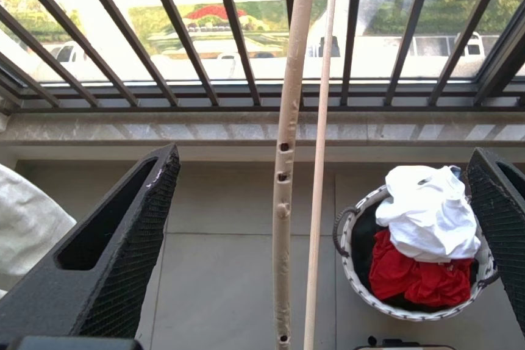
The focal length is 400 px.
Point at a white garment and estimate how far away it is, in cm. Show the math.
Position in the image: (425, 213)
Edge pixels: (428, 167), (428, 261)
Size in pixels = 261 - 167 = 94 px
Physical size ≈ 23.8 cm
Depth = focal length · physical size / size in pixels = 400 · 23.8 / 94 = 101.3 cm
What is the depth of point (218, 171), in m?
1.431
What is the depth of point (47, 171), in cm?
148.9
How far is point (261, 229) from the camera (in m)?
1.371
